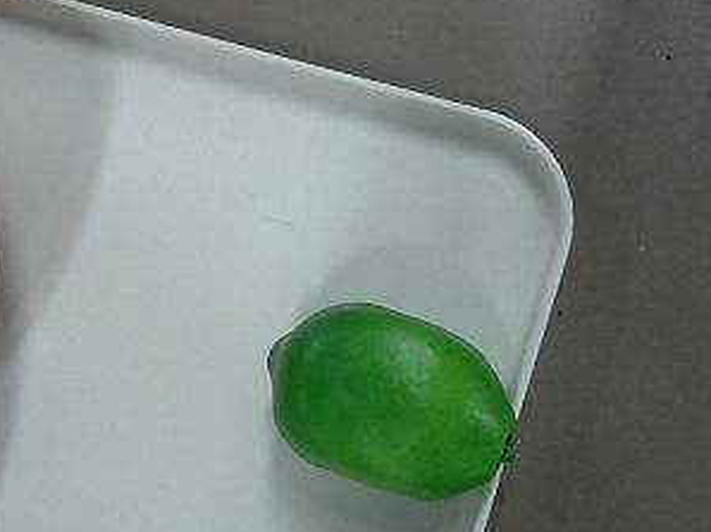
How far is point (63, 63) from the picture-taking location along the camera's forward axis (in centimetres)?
37.6

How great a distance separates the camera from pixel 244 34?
365 millimetres

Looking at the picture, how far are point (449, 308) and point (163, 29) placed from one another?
0.132 metres

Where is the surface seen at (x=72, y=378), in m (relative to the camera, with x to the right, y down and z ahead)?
(-0.091, 0.036, 0.362)

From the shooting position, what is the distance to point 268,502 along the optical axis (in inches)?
13.48

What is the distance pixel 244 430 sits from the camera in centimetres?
34.7

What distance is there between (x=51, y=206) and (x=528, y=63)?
0.163 metres

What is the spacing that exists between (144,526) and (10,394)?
0.063 m

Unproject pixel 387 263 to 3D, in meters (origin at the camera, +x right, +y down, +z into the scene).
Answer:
(0.010, -0.001, 0.343)

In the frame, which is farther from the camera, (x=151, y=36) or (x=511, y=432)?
(x=151, y=36)

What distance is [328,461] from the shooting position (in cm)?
30.3

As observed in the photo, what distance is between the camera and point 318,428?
0.299 meters

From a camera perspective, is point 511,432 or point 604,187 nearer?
point 511,432

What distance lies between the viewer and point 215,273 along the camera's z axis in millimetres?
356

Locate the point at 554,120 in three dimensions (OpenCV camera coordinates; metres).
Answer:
(0.062, -0.045, 0.340)

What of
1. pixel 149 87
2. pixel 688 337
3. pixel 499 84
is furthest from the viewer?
pixel 149 87

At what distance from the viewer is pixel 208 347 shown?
1.158ft

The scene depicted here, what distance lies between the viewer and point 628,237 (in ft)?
1.084

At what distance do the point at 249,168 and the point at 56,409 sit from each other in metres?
0.100

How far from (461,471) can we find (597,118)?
0.389ft

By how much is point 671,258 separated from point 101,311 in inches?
7.14

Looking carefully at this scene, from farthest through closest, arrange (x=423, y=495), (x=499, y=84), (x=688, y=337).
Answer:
(x=499, y=84) → (x=688, y=337) → (x=423, y=495)

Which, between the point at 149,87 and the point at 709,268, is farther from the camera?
the point at 149,87
